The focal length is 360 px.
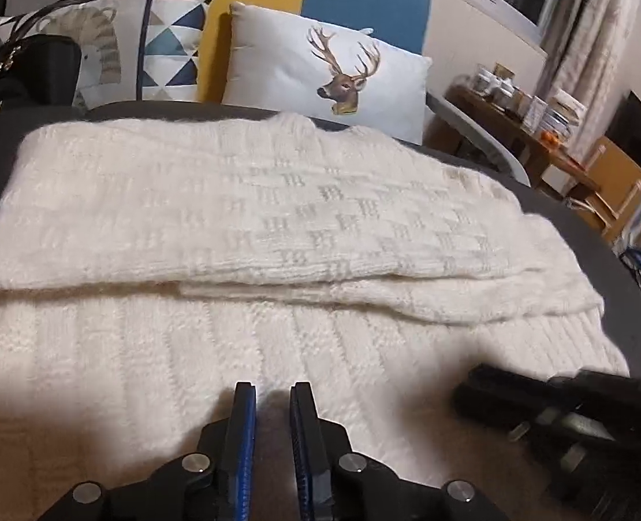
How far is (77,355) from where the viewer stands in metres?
0.10

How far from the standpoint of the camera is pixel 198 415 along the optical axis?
0.10 m

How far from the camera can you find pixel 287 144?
26.2 centimetres

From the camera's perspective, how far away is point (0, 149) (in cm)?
20.6

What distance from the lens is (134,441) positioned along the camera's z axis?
0.09 m

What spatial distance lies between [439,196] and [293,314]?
6.90 inches

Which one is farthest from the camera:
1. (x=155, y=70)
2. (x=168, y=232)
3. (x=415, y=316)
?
(x=155, y=70)

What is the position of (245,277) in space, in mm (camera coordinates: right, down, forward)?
(-30, 7, 141)

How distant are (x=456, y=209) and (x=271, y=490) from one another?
23.4 centimetres

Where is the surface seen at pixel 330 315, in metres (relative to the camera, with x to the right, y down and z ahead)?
(0.004, 0.024, 0.153)

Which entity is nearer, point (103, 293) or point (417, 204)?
point (103, 293)

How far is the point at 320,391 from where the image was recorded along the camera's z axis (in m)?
0.12

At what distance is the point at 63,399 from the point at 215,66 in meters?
0.81

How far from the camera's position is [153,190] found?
16.3cm

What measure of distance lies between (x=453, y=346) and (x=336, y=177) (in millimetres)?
131

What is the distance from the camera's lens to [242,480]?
6.7 centimetres

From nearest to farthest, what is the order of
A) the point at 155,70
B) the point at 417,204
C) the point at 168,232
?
the point at 168,232 < the point at 417,204 < the point at 155,70

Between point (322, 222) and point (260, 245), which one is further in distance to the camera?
point (322, 222)

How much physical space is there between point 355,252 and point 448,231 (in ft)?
0.30

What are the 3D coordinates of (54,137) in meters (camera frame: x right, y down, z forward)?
(-0.151, -0.080, 0.158)

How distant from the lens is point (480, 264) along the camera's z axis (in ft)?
0.70

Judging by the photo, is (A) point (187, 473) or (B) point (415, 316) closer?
(A) point (187, 473)

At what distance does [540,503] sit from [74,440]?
19.2 cm
